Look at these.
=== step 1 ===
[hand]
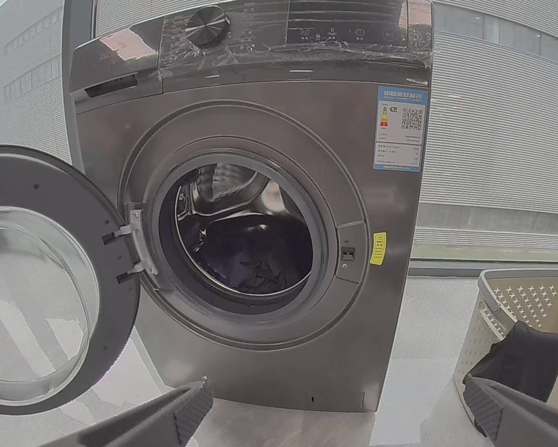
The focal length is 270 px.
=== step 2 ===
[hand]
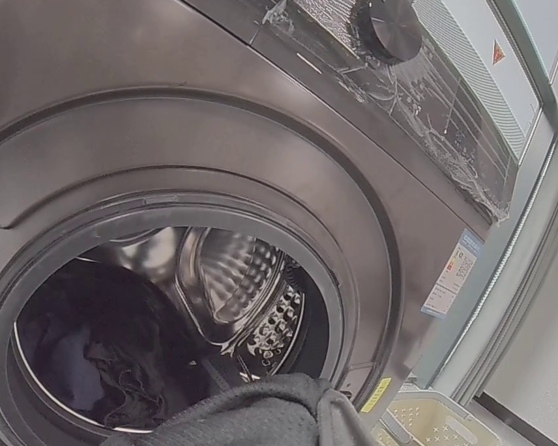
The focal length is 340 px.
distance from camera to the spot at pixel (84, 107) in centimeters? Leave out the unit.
17.8
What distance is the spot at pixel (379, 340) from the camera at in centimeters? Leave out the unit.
36.1
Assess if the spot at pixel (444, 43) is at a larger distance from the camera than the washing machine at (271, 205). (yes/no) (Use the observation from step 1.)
yes
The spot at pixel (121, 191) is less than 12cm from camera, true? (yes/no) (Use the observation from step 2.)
no
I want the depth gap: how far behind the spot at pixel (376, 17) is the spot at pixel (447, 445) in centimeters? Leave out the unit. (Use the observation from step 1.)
14.5
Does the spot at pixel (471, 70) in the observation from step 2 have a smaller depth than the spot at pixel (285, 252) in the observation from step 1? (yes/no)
no
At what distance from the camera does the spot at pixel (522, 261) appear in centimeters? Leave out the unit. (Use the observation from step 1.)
105.9
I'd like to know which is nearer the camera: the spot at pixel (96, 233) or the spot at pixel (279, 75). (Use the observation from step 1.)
spot at pixel (279, 75)
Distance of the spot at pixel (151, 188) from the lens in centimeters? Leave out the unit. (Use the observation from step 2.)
21.4
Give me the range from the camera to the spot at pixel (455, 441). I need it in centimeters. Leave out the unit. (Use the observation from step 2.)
78.4
